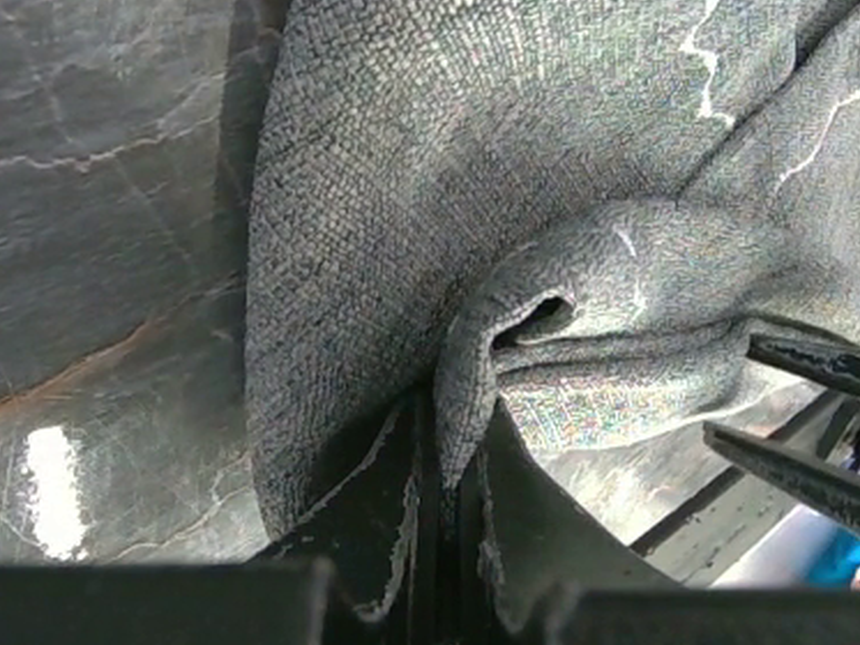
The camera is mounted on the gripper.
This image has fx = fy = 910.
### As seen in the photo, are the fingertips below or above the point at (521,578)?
above

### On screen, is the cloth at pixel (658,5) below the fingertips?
no

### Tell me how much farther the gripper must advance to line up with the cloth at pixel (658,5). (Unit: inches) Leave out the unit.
1.4

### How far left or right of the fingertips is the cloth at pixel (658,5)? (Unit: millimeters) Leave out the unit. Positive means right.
30

